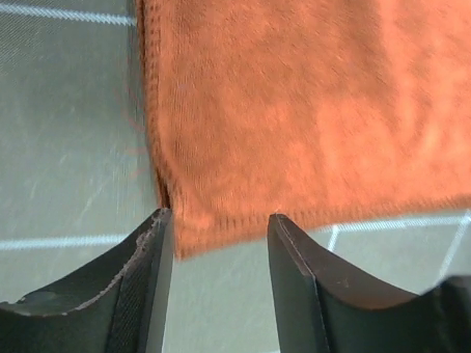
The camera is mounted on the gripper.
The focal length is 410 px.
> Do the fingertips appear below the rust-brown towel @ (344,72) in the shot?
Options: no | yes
yes
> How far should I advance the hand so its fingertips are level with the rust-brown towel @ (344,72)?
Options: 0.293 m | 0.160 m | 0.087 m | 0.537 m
0.087 m
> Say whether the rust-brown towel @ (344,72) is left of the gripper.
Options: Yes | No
No
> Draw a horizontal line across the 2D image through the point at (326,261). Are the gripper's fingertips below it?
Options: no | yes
no
